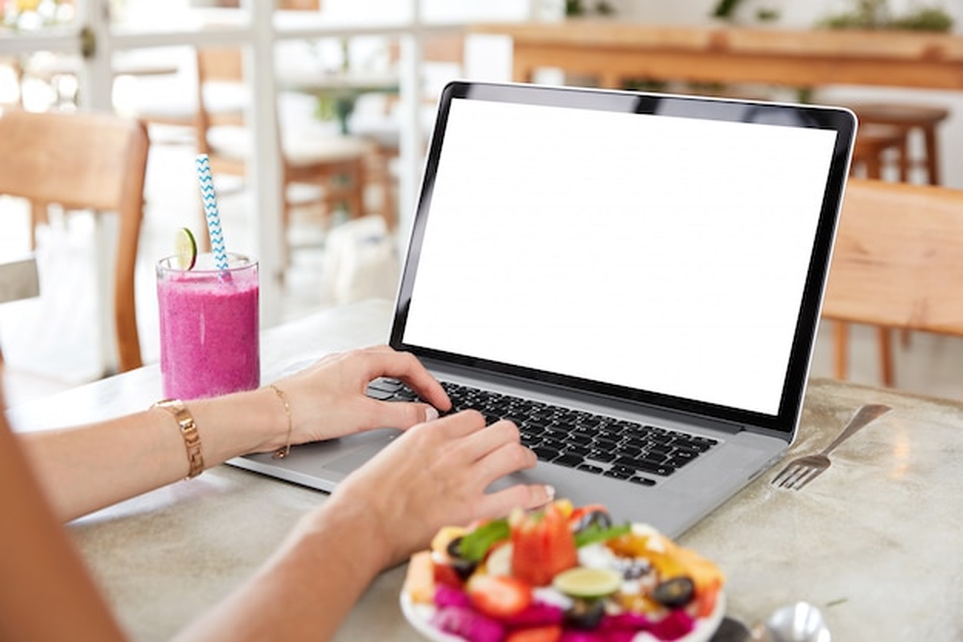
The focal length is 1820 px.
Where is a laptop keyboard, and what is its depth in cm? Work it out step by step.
Position in the image: (571, 433)
Endpoints: (371, 384), (691, 461)
Size in pixels = sqrt((691 - 371)^2 + (461 - 384)^2) = 329 px
True size: about 23.6 cm
Distance = focal length * true size / size in pixels = 1820 * 23.6 / 329 = 130.6 cm
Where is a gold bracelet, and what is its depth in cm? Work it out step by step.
Position in the image: (185, 433)
Endpoints: (171, 399), (200, 473)
Size in pixels = sqrt((200 - 171)^2 + (473 - 399)^2) = 79 px
True size: about 5.4 cm
Distance = focal length * true size / size in pixels = 1820 * 5.4 / 79 = 124.4 cm
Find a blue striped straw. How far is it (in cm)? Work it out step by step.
Position in the image: (211, 211)
Endpoints: (200, 154), (222, 270)
Size in pixels = sqrt((222 - 200)^2 + (270 - 154)^2) = 118 px
True size: about 8.9 cm
Distance = focal length * true size / size in pixels = 1820 * 8.9 / 118 = 137.3 cm
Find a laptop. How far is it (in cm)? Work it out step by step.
Position in the image: (616, 285)
Endpoints: (237, 461), (842, 188)
Size in pixels = sqrt((842 - 237)^2 + (461 - 188)^2) = 664 px
True size: about 50.8 cm
Distance = focal length * true size / size in pixels = 1820 * 50.8 / 664 = 139.2 cm
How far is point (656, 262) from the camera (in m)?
1.40
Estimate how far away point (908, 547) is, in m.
1.19
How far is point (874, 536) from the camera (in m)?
1.20
